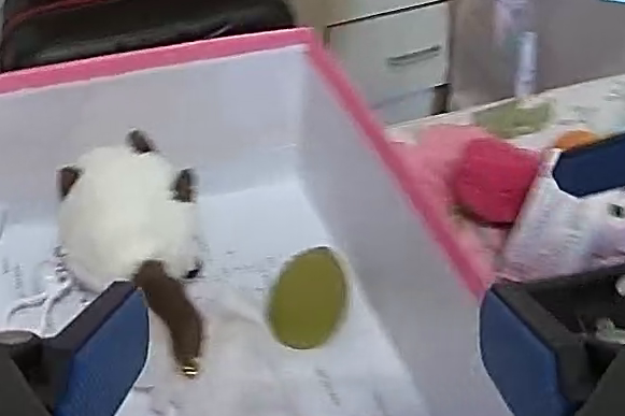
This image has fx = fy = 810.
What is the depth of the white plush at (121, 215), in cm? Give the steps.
Real span ≈ 6.9 cm
Opposite edges: (58, 225), (194, 204)
Span in pixels = sqrt((194 - 58)^2 + (225 - 204)^2) = 138 px
Distance = focal length * real span / span in pixels = 810 * 6.9 / 138 = 40.5 cm
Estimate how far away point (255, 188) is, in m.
0.483
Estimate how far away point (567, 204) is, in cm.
42.6
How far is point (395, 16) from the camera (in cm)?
133.7
